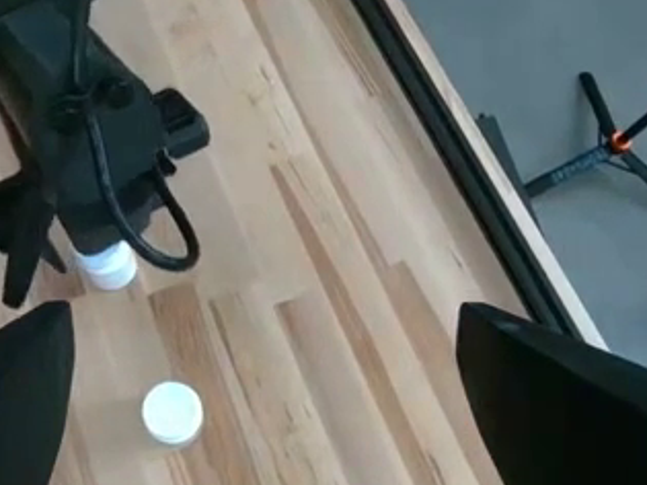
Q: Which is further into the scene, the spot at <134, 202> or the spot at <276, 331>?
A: The spot at <276, 331>
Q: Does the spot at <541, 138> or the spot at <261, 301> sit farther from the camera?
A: The spot at <541, 138>
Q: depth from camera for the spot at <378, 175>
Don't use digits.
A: Fifty-eight centimetres
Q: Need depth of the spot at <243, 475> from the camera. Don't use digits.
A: Forty-nine centimetres
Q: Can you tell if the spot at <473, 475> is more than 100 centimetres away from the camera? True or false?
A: False
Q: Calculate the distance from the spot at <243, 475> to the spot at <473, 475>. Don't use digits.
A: Seventeen centimetres
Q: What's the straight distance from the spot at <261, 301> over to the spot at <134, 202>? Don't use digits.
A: Twenty centimetres
